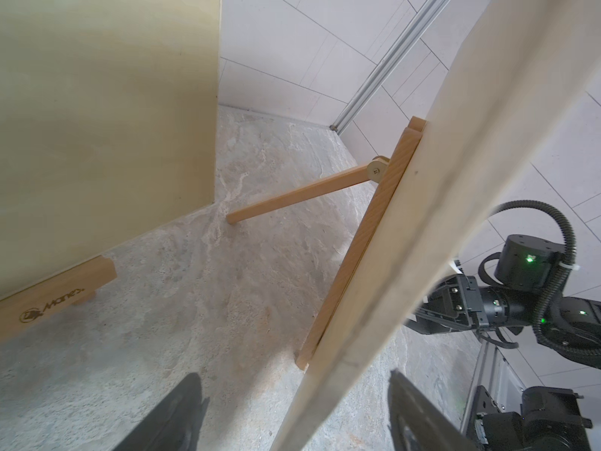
<question>dist the spot at [94, 144] to the spot at [524, 360]? I need it in cm. Just the number.</question>
<answer>93.7</answer>
<question>Find which of the spot at [78, 116] and the spot at [126, 230] lies farther from the camera.</question>
<answer>spot at [126, 230]</answer>
<question>Compared with the spot at [524, 360], is the spot at [94, 144] farther from the camera? Reply YES or NO.</question>
<answer>NO.</answer>
<question>Where along the depth axis is the spot at [149, 295], counting from the camera? I need it in cm. Just the number.</question>
<answer>25.7</answer>
<question>The spot at [549, 177] is how far from the camera? I need it in cm. Just the number.</question>
<answer>56.6</answer>
